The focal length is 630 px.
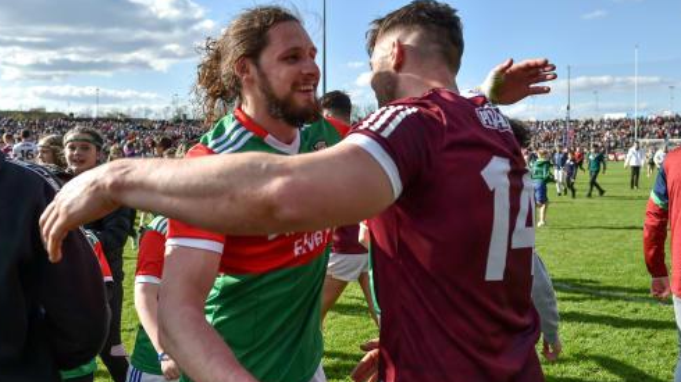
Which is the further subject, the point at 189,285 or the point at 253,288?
the point at 253,288

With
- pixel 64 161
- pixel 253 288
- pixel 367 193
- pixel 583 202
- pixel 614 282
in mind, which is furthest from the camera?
pixel 583 202

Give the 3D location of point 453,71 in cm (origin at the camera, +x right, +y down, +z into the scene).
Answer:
(37, -39, 205)

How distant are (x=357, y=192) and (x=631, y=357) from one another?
647 centimetres

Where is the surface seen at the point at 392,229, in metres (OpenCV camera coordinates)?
(0.15, 0.11, 1.81)

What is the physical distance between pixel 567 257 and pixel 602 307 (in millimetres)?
3856

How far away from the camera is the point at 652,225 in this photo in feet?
15.8

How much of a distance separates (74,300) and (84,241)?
19 cm

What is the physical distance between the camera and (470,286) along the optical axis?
1.77 metres

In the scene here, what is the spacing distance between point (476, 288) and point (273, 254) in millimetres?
965

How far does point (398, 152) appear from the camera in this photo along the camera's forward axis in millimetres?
1496

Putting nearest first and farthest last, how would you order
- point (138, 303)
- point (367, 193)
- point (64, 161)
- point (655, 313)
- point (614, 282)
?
point (367, 193)
point (138, 303)
point (64, 161)
point (655, 313)
point (614, 282)

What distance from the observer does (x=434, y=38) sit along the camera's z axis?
2032 millimetres

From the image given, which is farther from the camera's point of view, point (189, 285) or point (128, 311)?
point (128, 311)

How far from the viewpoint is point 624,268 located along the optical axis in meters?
11.3

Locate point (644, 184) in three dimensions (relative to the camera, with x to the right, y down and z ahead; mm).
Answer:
(16042, -372, 33080)

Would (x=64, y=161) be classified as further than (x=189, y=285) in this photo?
Yes

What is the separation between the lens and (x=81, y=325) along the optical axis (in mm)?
2011

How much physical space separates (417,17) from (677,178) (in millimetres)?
3421

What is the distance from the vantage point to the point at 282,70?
2.58 m

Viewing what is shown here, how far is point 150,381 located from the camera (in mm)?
3515

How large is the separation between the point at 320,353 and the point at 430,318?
122 cm

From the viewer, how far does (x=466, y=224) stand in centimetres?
172
